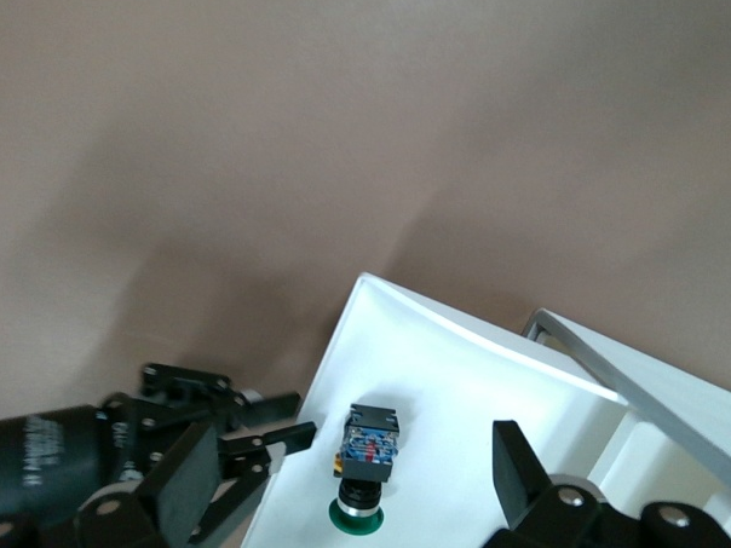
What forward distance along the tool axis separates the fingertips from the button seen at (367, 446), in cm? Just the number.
12.6

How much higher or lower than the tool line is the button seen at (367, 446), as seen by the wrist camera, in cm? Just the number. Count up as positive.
-7.5

